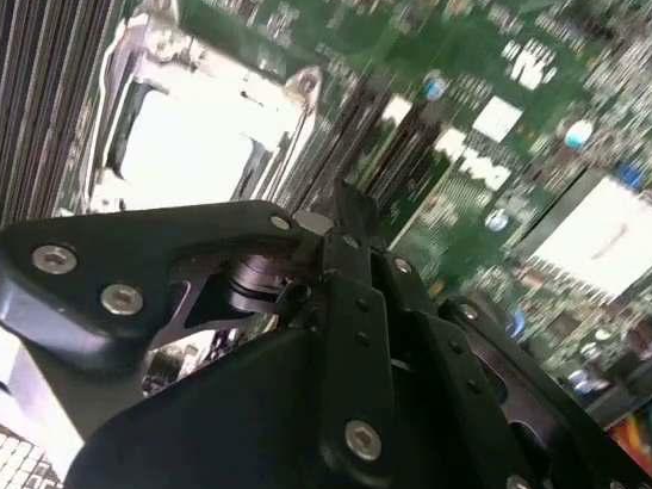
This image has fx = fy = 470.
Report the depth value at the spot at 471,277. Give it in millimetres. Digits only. 208
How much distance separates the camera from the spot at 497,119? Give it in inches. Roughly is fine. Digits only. 7
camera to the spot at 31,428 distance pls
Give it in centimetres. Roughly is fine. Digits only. 7
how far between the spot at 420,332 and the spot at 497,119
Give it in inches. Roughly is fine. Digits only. 4
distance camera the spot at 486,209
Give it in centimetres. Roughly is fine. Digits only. 19
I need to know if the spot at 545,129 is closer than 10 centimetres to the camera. nope
